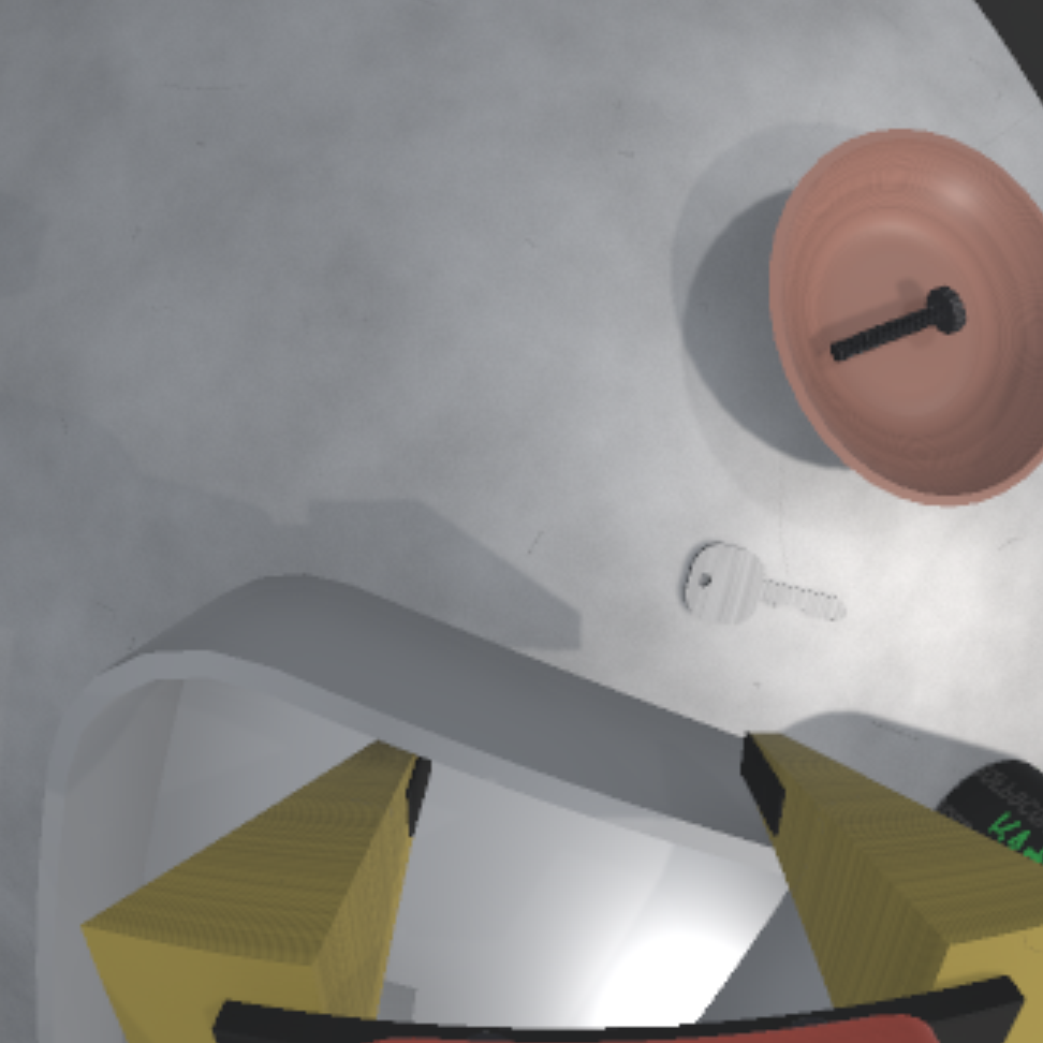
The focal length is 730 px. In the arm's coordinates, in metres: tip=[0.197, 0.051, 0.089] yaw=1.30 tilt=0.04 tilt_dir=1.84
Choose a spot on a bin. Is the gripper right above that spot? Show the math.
Bin: at (478, 870)
Where the gripper would land: (569, 671)
Offset right in the picture ≈ -0.027 m
Offset up in the picture ≈ -0.069 m
Picture right, in the arm's axes = (cos(yaw), sin(yaw)) = (cos(1.30), sin(1.30)) = (0.267, 0.964)
Picture up, in the arm's axes = (-sin(yaw), cos(yaw)) = (-0.964, 0.267)
Move = offset right · picture right + offset up · picture up = -0.027 · (0.267, 0.964) + (-0.069) · (-0.964, 0.267) = (0.059, -0.044) m
New position = tip + move = (0.197, 0.051) + (0.059, -0.044) = (0.256, 0.007) m
Length of the move = √(0.059² + (-0.044)²) = 0.074 m
Lined up (within 0.02 m)? 0.074 ≥ 0.02, so no
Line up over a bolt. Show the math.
Bolt: at (938, 313)
Where the gripper would land: (569, 671)
Offset right in the picture ≈ 0.103 m
Offset up in the picture ≈ 0.112 m
Picture right, in the arm's axes = (cos(yaw), sin(yaw)) = (cos(1.30), sin(1.30)) = (0.267, 0.964)
Picture up, in the arm's axes = (-sin(yaw), cos(yaw)) = (-0.964, 0.267)
Move = offset right · picture right + offset up · picture up = 0.103 · (0.267, 0.964) + 0.112 · (-0.964, 0.267) = (-0.080, 0.129) m
New position = tip + move = (0.197, 0.051) + (-0.080, 0.129) = (0.117, 0.180) m
Length of the move = √((-0.080)² + 0.129²) = 0.152 m
Already lined up (within 0.02 m)? 0.152 ≥ 0.02, so no
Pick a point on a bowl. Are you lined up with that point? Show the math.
Bowl: at (883, 268)
Where the gripper would land: (569, 671)
Offset right in the picture ≈ 0.090 m
Offset up in the picture ≈ 0.125 m
Picture right, in the arm's axes = (cos(yaw), sin(yaw)) = (cos(1.30), sin(1.30)) = (0.267, 0.964)
Picture up, in the arm's axes = (-sin(yaw), cos(yaw)) = (-0.964, 0.267)
Move = offset right · picture right + offset up · picture up = 0.090 · (0.267, 0.964) + 0.125 · (-0.964, 0.267) = (-0.096, 0.120) m
New position = tip + move = (0.197, 0.051) + (-0.096, 0.120) = (0.101, 0.171) m
Length of the move = √((-0.096)² + 0.120²) = 0.154 m
Lined up (within 0.02 m)? 0.154 ≥ 0.02, so no
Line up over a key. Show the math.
Key: at (745, 587)
Where the gripper would land: (569, 671)
Offset right in the picture ≈ 0.051 m
Offset up in the picture ≈ 0.027 m
Picture right, in the arm's axes = (cos(yaw), sin(yaw)) = (cos(1.30), sin(1.30)) = (0.267, 0.964)
Picture up, in the arm's axes = (-sin(yaw), cos(yaw)) = (-0.964, 0.267)
Move = offset right · picture right + offset up · picture up = 0.051 · (0.267, 0.964) + 0.027 · (-0.964, 0.267) = (-0.012, 0.056) m
New position = tip + move = (0.197, 0.051) + (-0.012, 0.056) = (0.185, 0.107) m
Length of the move = √((-0.012)² + 0.056²) = 0.057 m
Already lined up (within 0.02 m)? 0.057 ≥ 0.02, so no
